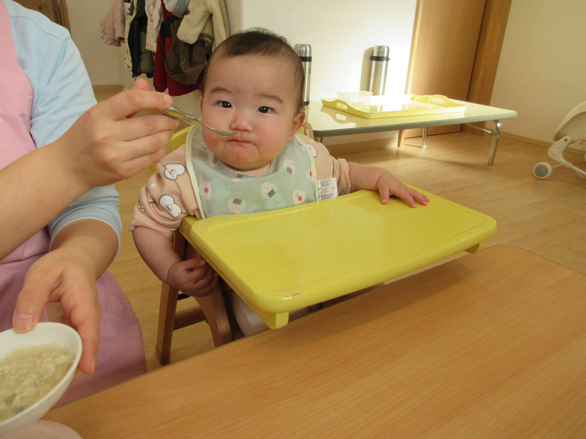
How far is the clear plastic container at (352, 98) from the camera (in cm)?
254.1
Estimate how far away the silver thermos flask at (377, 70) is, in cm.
279.5
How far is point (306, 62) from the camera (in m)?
2.340
